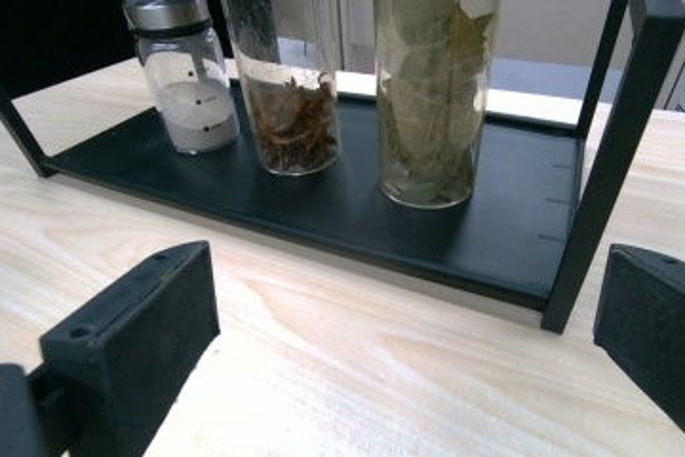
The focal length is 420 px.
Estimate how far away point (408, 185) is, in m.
0.257
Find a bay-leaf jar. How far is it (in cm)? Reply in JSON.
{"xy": [434, 33], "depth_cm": 19.7}
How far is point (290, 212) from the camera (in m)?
0.270
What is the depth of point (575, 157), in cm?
30.5
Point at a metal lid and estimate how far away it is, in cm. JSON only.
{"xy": [151, 21], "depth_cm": 27.2}
